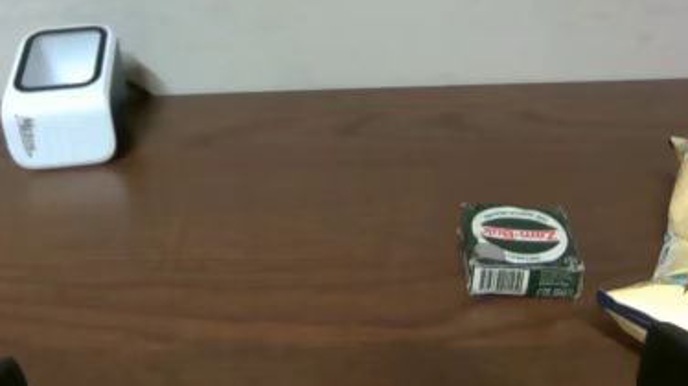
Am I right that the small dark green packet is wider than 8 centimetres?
No.
